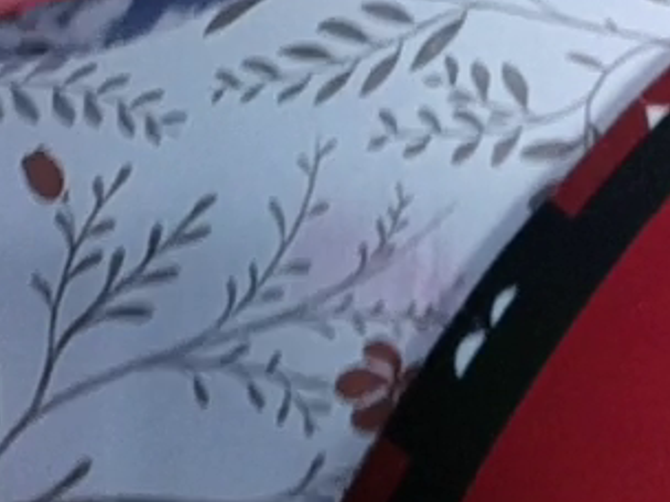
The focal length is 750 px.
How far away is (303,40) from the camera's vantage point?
0.374 feet

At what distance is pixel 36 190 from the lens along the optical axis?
0.372 feet

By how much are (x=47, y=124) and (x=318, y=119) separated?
0.044m

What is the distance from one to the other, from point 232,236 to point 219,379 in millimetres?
21

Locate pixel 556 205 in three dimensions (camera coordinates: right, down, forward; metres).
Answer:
(0.032, -0.007, 0.105)

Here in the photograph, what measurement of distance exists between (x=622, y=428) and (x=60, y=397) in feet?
0.272

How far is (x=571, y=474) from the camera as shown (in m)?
0.098

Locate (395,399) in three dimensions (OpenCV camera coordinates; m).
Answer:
(0.008, 0.021, 0.103)

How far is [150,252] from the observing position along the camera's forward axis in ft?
0.361

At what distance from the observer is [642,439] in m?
0.098

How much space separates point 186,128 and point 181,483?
0.053 meters

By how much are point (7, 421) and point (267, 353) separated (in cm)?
4.3

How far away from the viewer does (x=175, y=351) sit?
10.7 centimetres

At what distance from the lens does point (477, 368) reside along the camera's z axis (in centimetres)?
10.1

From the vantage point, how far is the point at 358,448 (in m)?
0.103

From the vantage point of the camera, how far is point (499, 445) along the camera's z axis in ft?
0.326

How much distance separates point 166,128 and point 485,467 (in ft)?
0.226

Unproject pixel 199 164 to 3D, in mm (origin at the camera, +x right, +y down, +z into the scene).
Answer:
(-20, -13, 112)
